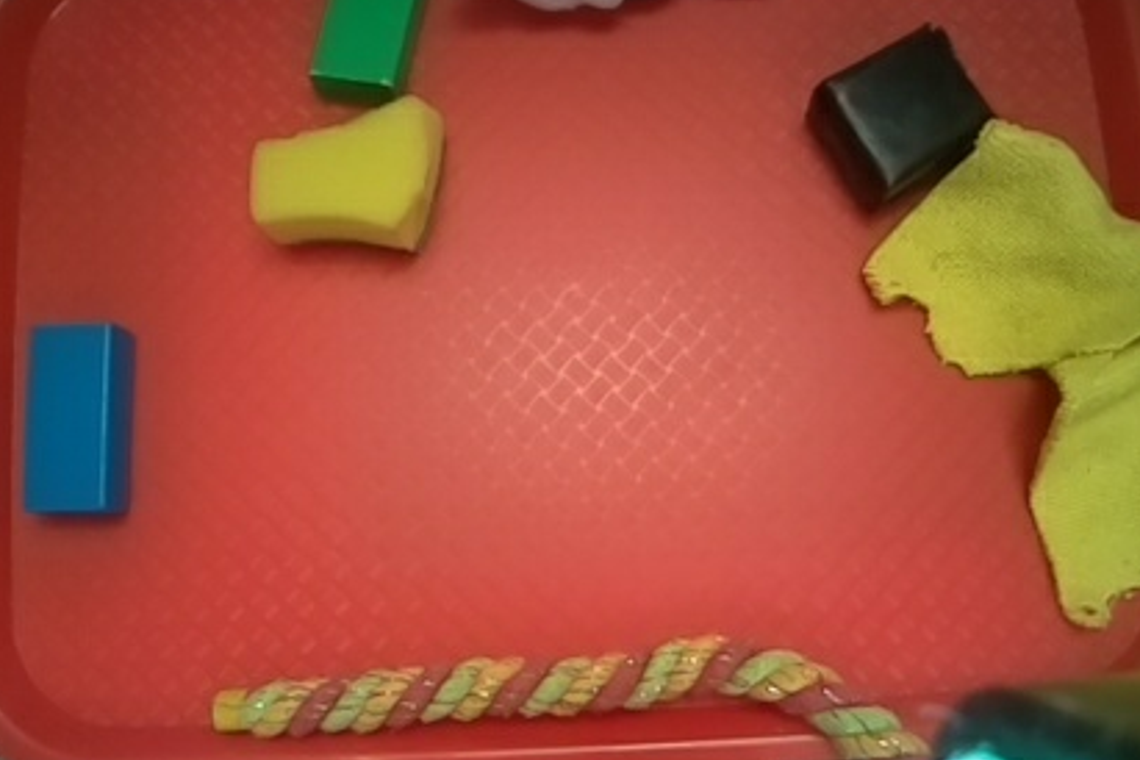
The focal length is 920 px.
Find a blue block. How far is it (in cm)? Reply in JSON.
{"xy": [81, 420], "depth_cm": 29.2}
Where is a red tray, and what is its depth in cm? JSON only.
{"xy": [589, 492], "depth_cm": 30.6}
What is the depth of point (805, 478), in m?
0.308
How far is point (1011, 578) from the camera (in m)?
0.306
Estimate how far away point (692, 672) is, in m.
0.293
